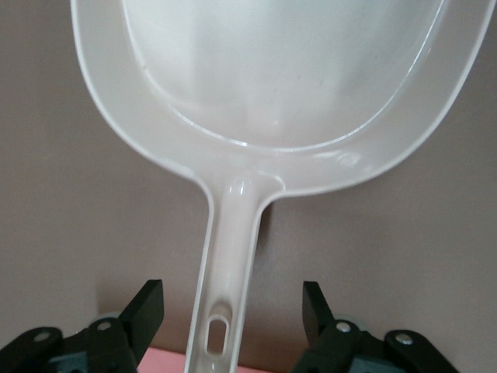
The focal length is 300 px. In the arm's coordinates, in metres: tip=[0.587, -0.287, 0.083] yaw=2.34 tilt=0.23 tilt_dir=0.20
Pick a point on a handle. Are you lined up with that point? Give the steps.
Handle: at (238, 202)
Where the gripper would land: (237, 283)
Gap right in the picture ≈ -0.001 m
Gap up in the picture ≈ 0.047 m
Picture right, in the arm's axes = (cos(yaw), sin(yaw)) = (cos(2.34), sin(2.34)) = (-0.696, 0.718)
Picture up, in the arm's axes = (-sin(yaw), cos(yaw)) = (-0.718, -0.696)
Move = gap right × picture right + gap up × picture up = -0.001 × (-0.696, 0.718) + 0.047 × (-0.718, -0.696) = (-0.033, -0.033) m
New position = tip + move = (0.587, -0.287) + (-0.033, -0.033) = (0.554, -0.320) m
Length of the move = √((-0.033)² + (-0.033)²) = 0.047 m
Lined up (within 0.02 m)? 0.047 ≥ 0.02, so no
